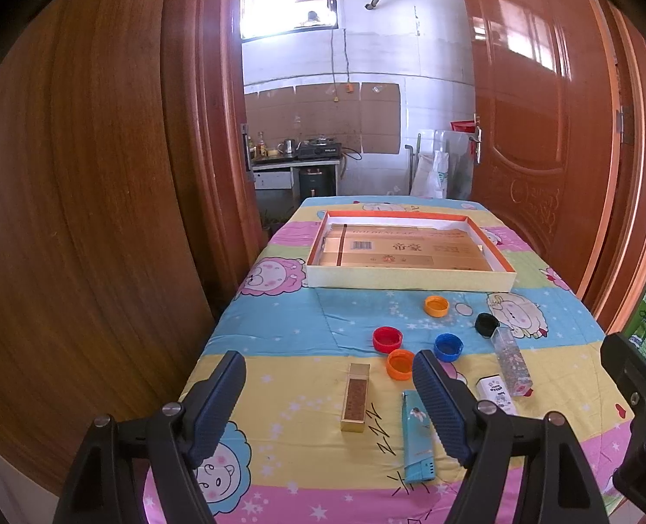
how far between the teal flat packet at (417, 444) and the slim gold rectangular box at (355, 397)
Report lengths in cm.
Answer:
roughly 6.2 cm
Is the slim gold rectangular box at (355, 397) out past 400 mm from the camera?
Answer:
no
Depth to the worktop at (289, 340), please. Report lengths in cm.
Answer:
roughly 26.9 cm
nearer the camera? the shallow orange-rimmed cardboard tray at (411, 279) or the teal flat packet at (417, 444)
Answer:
the teal flat packet
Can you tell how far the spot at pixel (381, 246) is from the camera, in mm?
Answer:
roughly 438 mm
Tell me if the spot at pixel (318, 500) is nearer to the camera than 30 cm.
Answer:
yes
